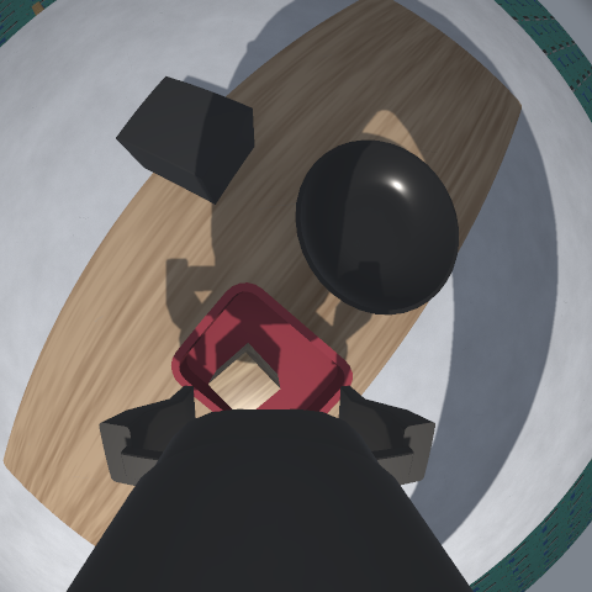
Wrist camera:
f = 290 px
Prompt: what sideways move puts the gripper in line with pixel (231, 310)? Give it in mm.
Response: Looks like 23 mm left.

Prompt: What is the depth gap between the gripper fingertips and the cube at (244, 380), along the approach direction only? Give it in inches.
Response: The cube at (244, 380): 0.4 in.

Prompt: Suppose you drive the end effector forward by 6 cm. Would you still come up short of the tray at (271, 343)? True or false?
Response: false

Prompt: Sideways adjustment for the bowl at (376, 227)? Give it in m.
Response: Looks like 0.077 m right.

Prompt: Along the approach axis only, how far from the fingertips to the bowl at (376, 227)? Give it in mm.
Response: That'd be 41 mm.

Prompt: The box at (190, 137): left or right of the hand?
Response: Looks like left.

